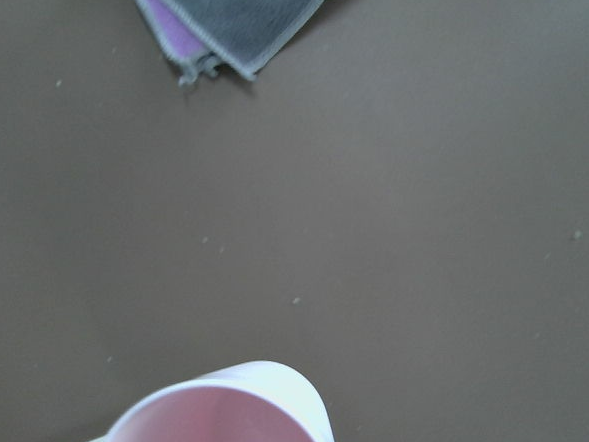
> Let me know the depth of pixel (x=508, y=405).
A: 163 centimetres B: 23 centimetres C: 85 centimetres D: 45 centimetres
B
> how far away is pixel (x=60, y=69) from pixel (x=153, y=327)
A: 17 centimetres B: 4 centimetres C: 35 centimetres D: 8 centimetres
A
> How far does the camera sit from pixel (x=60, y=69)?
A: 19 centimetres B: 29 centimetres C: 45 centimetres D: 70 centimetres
B
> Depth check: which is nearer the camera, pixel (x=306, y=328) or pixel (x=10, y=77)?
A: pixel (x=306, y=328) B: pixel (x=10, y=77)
A
